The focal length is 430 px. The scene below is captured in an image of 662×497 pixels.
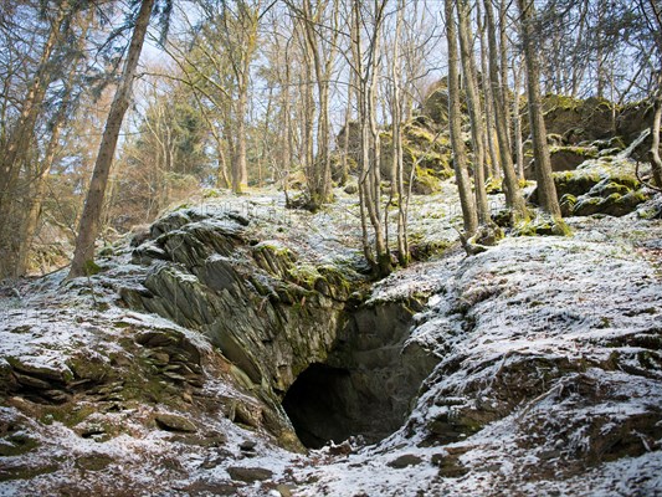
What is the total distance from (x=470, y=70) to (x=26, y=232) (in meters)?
12.5

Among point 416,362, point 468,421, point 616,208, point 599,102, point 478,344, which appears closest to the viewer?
point 468,421

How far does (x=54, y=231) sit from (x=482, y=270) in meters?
20.8

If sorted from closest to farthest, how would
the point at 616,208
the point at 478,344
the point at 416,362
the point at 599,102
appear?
1. the point at 478,344
2. the point at 416,362
3. the point at 616,208
4. the point at 599,102

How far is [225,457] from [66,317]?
136 inches

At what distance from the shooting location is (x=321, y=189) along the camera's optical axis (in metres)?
14.4

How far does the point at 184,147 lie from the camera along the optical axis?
76.4 ft

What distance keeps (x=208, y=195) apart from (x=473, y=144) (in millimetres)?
9577

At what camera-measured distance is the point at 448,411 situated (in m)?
4.32

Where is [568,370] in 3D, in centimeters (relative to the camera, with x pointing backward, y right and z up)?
(-395, 217, -112)

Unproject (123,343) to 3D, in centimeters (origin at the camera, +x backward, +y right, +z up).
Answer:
(-605, -297, -136)

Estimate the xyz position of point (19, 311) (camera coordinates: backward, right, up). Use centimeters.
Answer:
(-646, -480, -96)

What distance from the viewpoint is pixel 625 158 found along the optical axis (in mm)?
12139

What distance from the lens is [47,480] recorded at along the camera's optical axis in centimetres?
349

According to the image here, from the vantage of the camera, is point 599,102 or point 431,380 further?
point 599,102

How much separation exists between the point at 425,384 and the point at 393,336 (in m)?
2.83

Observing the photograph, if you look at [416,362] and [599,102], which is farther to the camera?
[599,102]

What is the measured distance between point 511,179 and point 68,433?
32.1 ft

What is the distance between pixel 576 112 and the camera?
665 inches

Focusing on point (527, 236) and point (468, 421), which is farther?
point (527, 236)

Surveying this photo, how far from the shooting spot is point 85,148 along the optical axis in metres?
18.3

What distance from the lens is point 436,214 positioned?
1292 cm

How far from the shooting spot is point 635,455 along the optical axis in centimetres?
279
